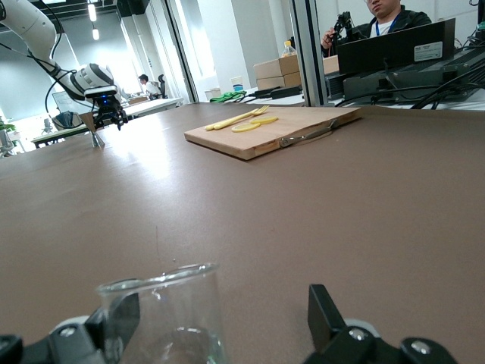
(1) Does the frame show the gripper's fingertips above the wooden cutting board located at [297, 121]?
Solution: No.
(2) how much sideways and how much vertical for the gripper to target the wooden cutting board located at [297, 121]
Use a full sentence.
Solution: You point straight at the wooden cutting board located at [297, 121] after moving 10.9 cm to the right and 12.7 cm up.
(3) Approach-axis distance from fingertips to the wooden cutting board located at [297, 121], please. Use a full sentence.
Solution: In the pointing direction, the distance still to close between the jaws and the wooden cutting board located at [297, 121] is 37.7 cm.
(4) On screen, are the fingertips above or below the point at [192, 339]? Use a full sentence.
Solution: The fingertips appear above the point at [192, 339] in the picture.
